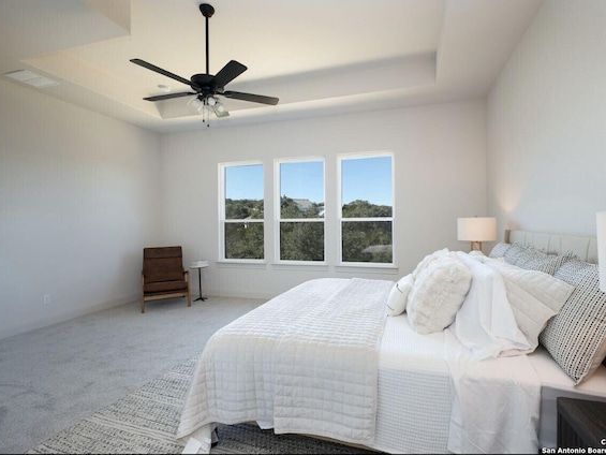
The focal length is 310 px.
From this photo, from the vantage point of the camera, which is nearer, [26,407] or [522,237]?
[26,407]

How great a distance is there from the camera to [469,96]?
379 cm

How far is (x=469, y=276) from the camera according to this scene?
5.34 ft

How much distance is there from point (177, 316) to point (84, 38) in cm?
308

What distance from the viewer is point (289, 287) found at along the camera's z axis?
15.8 ft

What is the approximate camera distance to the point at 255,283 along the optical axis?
16.4ft

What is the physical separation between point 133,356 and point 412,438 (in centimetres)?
253

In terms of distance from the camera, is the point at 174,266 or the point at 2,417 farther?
the point at 174,266

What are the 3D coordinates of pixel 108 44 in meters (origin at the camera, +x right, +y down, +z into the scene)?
(-1.95, -1.85, 3.22)

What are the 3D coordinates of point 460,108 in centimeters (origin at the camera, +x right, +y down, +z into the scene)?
(204, -153, 395)

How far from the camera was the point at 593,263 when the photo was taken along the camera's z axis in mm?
1562

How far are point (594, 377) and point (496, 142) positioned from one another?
287 centimetres

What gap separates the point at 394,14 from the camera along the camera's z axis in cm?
267

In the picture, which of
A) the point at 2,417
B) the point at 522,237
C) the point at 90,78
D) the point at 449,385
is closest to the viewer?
the point at 449,385

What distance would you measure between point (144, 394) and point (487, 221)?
10.9ft

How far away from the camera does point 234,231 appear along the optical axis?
5.26 metres

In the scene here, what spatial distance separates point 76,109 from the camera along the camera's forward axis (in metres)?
4.20

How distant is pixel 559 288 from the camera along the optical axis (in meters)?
1.39

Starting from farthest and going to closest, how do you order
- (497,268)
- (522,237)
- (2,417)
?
(522,237) → (2,417) → (497,268)

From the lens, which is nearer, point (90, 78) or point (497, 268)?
point (497, 268)

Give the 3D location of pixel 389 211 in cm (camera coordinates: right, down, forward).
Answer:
(125, -22, 443)

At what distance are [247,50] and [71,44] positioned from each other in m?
1.52

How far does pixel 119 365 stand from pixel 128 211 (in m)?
2.90
